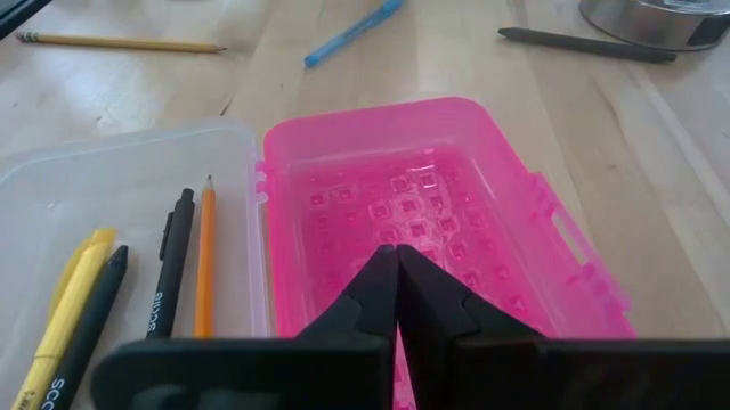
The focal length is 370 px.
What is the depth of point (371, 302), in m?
0.069
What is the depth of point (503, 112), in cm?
27.1
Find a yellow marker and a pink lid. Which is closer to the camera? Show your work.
Yellow marker: pixel (63, 301), depth ≈ 16.5 cm
Pink lid: pixel (399, 229), depth ≈ 20.4 cm
Compare the depths: 16.5 < 20.4
Closer: yellow marker
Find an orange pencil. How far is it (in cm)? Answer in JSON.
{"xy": [207, 256], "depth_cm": 18.7}
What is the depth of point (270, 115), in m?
0.268
